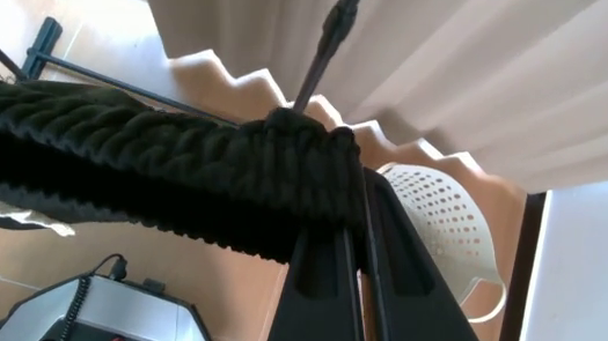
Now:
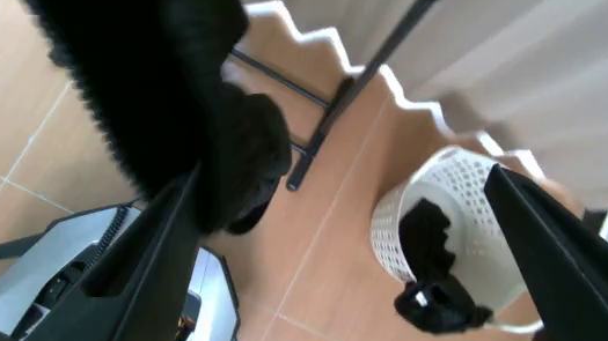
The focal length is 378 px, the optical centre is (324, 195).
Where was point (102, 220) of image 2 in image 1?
[65, 293]
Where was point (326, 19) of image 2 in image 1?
[254, 63]
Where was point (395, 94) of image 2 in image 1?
[334, 119]
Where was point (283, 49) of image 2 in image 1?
[220, 93]
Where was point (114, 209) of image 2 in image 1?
[75, 281]
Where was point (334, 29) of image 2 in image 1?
[265, 70]
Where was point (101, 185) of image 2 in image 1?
[61, 256]
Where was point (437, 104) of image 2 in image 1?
[375, 122]
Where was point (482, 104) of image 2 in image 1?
[414, 117]
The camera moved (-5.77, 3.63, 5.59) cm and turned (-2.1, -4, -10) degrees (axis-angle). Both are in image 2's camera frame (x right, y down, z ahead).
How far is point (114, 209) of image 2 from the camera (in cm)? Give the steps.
In image 1: (75, 281)
Lens distortion: small
With the camera's turn undone = (75, 281) rotated by (2.1, 4, 10) degrees = (103, 223)
Disparity in y = 223 - 209 = 14 px
Pixels from centre = 223 - 195 = 28 px
Depth = (focal length × move down - pixels from centre × move ahead) / disparity = (378 × 3.63 - 28 × 5.59) / 14 = (1372.14 - 156.52) / 14 = 1215.62 / 14 = 86.8 cm
